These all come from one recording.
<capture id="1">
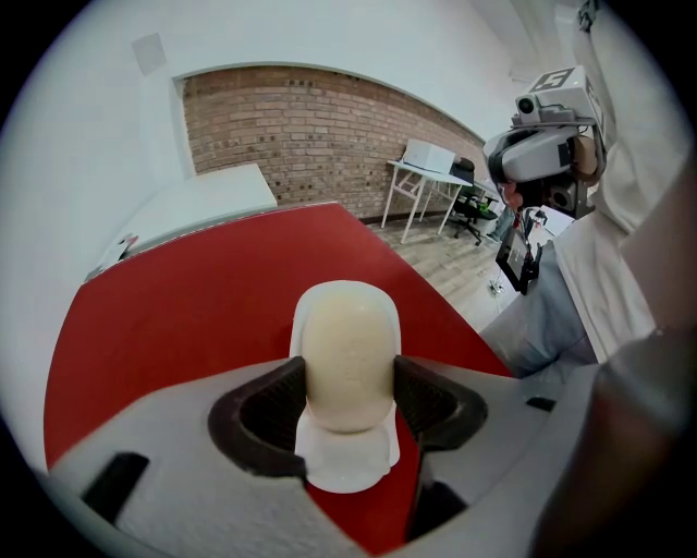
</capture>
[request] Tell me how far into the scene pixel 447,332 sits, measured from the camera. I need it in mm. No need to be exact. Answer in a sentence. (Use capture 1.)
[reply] Measured from the camera, pixel 447,332 is 198 millimetres away.
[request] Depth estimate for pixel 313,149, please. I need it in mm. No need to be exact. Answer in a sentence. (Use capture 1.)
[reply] Pixel 313,149 lies at roughly 1162 millimetres from the camera.
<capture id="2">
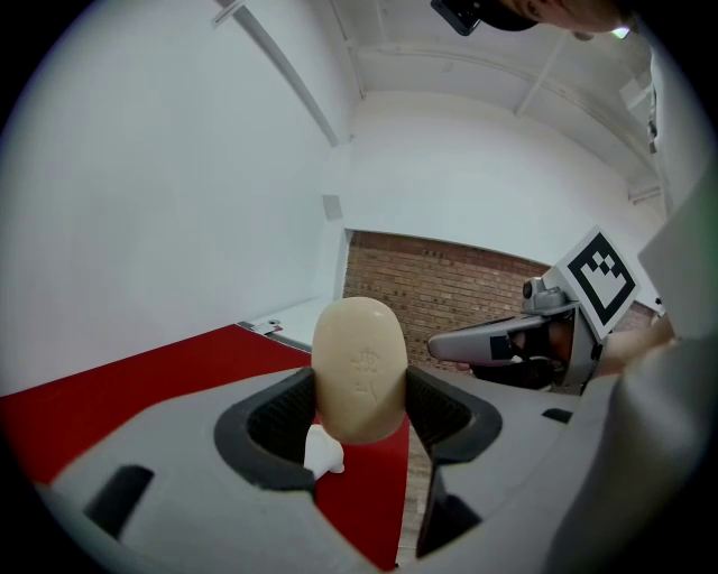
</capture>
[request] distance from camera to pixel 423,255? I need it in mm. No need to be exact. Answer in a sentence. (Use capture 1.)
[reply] The distance between the camera and pixel 423,255 comes out to 1722 millimetres.
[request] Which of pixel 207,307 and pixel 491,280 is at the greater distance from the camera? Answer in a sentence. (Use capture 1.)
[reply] Seen from the camera, of pixel 207,307 and pixel 491,280 the further one is pixel 491,280.
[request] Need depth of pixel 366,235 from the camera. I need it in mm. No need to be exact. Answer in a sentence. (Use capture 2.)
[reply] The distance between the lens and pixel 366,235 is 1641 millimetres.
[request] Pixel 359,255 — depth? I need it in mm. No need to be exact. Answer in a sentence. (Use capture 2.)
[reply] Seen from the camera, pixel 359,255 lies at a depth of 1666 millimetres.
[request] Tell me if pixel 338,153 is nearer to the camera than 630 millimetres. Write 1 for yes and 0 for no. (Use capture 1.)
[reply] 0
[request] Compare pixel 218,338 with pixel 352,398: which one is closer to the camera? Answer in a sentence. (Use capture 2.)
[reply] Weighing pixel 218,338 against pixel 352,398 for camera distance, the nearer is pixel 352,398.
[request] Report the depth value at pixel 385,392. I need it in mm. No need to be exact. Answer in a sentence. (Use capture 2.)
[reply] The distance between the camera and pixel 385,392 comes out to 93 millimetres.
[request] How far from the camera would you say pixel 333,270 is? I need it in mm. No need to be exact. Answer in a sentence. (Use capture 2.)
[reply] Measured from the camera, pixel 333,270 is 1498 millimetres away.
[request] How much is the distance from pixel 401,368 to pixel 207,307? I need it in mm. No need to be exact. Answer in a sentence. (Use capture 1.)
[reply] From pixel 401,368 to pixel 207,307 it is 243 millimetres.
